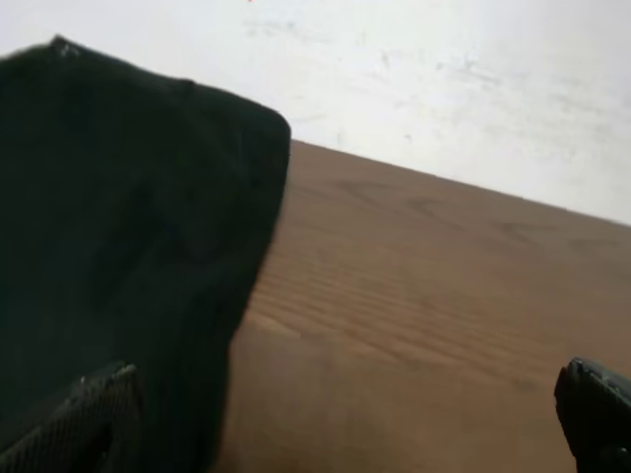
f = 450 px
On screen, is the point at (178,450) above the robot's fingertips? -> No.
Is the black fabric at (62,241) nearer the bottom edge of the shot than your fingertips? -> No.
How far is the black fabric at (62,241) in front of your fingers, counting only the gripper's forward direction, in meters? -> Around 0.153 meters.
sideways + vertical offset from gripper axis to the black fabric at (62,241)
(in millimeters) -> Left: 167 millimeters, down: 46 millimeters.
